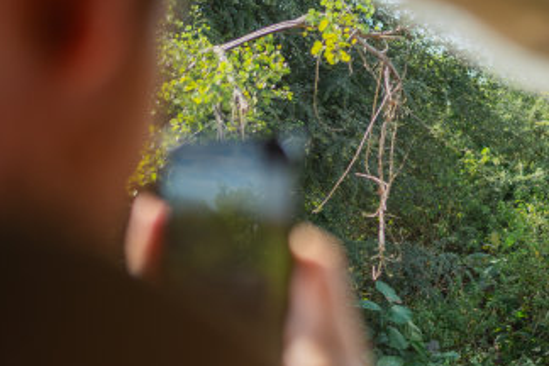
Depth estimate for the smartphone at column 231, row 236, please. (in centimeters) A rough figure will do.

95 cm

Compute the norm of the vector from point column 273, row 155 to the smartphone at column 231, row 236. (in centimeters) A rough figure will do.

6 cm

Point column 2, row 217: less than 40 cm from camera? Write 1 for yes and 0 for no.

0

